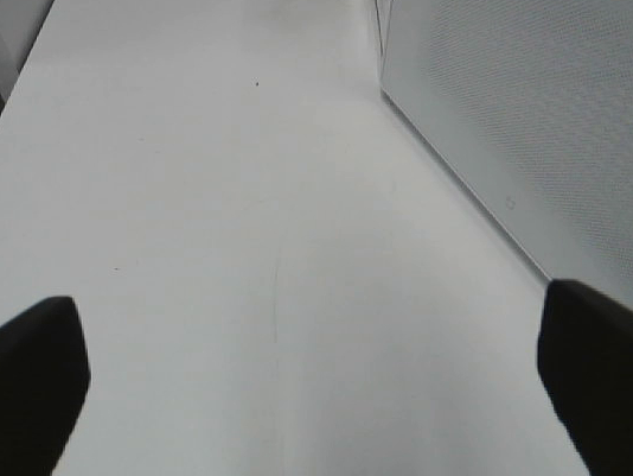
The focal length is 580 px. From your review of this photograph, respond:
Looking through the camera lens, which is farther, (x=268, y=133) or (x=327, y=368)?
(x=268, y=133)

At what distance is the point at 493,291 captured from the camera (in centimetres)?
42.0

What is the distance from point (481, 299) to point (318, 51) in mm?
314

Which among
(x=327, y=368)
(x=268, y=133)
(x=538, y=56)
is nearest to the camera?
(x=538, y=56)

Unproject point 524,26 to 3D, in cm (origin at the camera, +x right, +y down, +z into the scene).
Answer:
(12.3, -12.5, 34.7)

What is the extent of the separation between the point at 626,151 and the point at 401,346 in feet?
0.588

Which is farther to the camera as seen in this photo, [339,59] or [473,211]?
[339,59]

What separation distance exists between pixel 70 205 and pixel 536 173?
13.78 inches

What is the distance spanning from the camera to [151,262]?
0.434 meters

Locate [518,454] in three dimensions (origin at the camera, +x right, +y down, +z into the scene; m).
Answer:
(0.119, 0.127, 0.353)

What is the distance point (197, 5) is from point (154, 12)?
47 millimetres

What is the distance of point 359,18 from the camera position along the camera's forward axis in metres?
0.627

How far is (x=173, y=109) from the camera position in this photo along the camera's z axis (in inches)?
21.19

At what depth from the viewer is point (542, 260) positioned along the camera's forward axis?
1.379 ft

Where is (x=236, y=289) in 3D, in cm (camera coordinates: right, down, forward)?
(-5.7, 3.7, 42.0)

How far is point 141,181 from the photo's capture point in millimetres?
484

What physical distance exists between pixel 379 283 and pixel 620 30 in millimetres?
217

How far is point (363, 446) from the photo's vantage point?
1.162ft

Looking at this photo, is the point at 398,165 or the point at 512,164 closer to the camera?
the point at 512,164

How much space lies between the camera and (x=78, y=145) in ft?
1.670

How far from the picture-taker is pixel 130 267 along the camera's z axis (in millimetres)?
432

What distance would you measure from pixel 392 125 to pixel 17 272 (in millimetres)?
327

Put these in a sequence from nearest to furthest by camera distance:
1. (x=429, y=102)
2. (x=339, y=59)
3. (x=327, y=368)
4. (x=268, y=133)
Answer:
1. (x=327, y=368)
2. (x=429, y=102)
3. (x=268, y=133)
4. (x=339, y=59)
